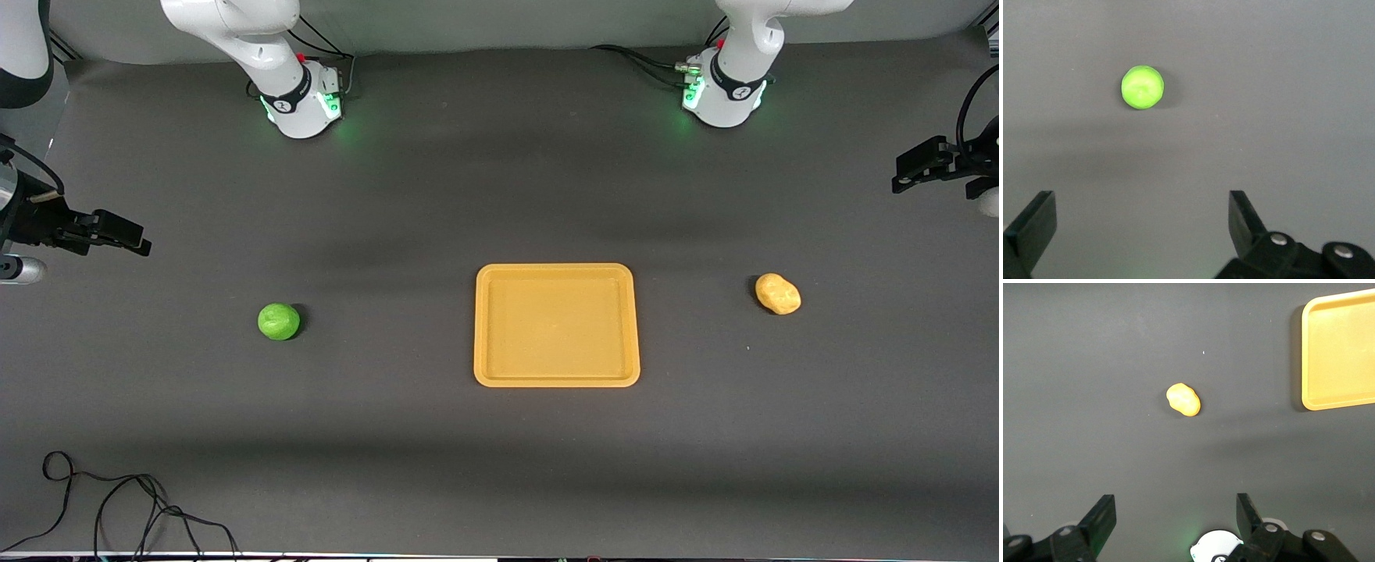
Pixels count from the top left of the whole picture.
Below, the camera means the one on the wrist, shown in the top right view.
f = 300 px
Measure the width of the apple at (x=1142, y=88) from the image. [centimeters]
7.6 centimetres
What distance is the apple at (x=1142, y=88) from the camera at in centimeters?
50.1 centimetres
